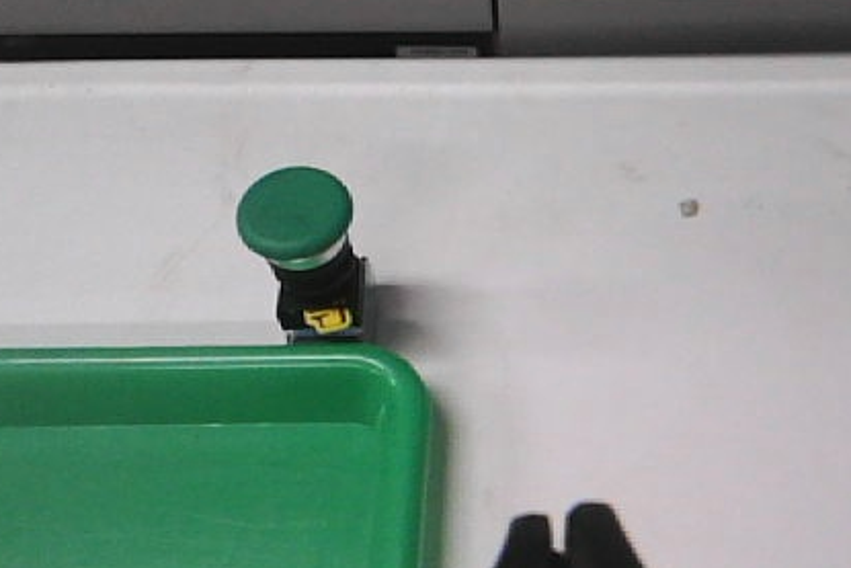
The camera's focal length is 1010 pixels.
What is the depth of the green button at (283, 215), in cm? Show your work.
Physical size ≈ 3.8 cm
Edges: (238, 227), (351, 198)
Size in the image = sqrt((351 - 238)^2 + (227 - 198)^2) = 117 px
Depth = focal length * physical size / size in the image = 1010 * 3.8 / 117 = 32.8 cm
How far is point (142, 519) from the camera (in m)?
0.36
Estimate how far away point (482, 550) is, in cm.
35.1
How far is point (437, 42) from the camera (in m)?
0.49
